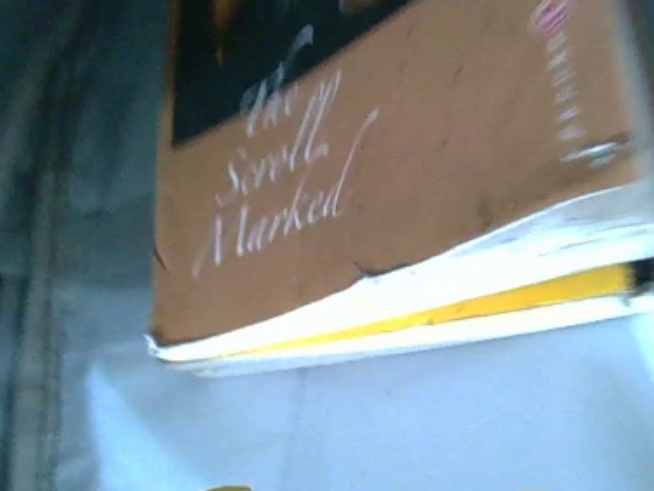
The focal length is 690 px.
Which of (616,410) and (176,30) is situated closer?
(616,410)

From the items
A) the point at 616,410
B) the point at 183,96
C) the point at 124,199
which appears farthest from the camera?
the point at 124,199

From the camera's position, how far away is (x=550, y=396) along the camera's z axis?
0.177 m

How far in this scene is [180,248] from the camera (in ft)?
0.651

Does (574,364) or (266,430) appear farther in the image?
(266,430)

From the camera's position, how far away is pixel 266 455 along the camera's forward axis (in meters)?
0.224

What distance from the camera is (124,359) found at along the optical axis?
25.4 cm

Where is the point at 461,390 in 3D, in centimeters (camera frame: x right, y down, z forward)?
(3.8, 4.1, 19.1)

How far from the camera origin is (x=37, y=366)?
25.6 cm

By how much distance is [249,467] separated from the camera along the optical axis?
0.740ft

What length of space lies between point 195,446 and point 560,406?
125mm

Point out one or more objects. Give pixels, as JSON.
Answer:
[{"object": "book", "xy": [397, 134]}]

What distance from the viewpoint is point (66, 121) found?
30.3cm

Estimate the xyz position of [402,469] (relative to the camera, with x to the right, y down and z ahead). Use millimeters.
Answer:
(22, 66, 198)

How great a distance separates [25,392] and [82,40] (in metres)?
0.157

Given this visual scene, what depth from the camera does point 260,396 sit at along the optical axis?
233 millimetres

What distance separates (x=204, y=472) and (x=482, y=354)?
0.345 ft

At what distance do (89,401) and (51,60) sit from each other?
150 millimetres
